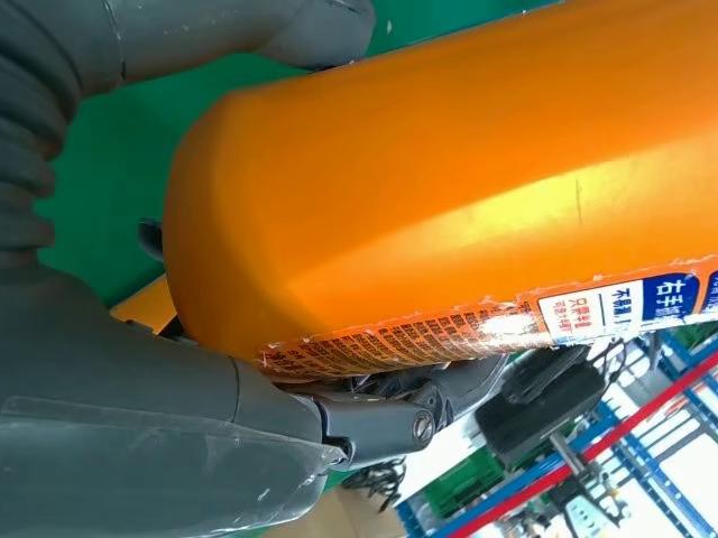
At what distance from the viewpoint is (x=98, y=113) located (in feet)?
0.706

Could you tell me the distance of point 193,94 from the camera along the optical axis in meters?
0.229

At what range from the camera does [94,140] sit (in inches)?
8.77

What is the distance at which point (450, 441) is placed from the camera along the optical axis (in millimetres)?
1016

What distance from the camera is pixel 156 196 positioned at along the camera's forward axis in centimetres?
25.8

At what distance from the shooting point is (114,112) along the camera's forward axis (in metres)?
0.218

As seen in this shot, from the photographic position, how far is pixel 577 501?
3.138m

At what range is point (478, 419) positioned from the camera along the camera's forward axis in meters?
0.936
